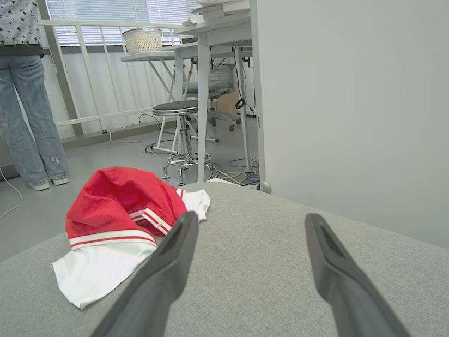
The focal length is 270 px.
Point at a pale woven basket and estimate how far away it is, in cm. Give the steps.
Pixel: (141, 39)
Endpoints: (124, 41), (161, 37)
Size in pixels = sqrt((161 - 124)^2 + (41 - 37)^2) = 37 px
Real size: about 28.0 cm
Depth = focal length * real size / size in pixels = 270 * 28.0 / 37 = 204.3 cm
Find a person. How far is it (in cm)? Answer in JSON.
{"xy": [16, 82], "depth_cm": 153.7}
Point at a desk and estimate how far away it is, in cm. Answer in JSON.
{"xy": [202, 43], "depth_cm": 109.1}
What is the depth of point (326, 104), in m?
0.634
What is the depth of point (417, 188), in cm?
54.5
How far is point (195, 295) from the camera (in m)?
0.299
